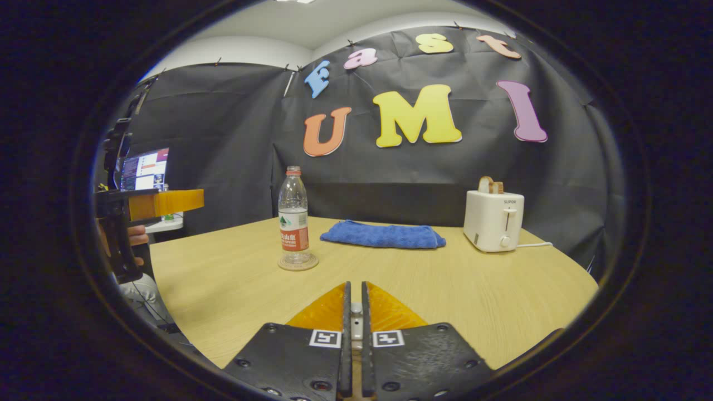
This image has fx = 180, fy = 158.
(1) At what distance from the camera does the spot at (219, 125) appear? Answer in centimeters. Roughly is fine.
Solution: 77
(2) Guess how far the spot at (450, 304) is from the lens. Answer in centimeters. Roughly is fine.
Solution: 18
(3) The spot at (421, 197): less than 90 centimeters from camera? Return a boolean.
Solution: true
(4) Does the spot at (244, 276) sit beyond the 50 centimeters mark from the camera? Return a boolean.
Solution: false
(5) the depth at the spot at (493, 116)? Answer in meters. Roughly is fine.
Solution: 0.41
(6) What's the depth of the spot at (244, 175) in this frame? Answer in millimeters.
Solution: 918
